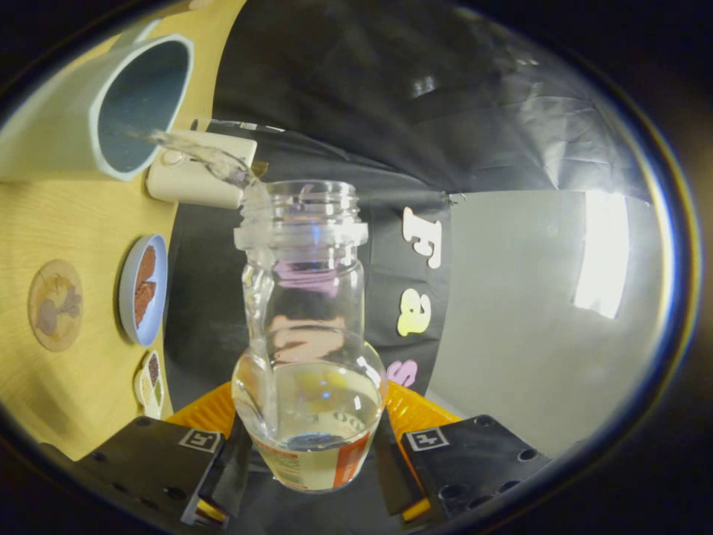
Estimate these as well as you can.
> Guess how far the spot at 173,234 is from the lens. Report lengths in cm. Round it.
58 cm
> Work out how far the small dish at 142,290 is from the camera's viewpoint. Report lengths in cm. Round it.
26 cm
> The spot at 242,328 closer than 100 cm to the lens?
yes
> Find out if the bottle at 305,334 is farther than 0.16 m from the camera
no
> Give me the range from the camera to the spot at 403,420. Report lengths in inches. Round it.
3 in
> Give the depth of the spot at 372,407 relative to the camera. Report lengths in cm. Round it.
8 cm
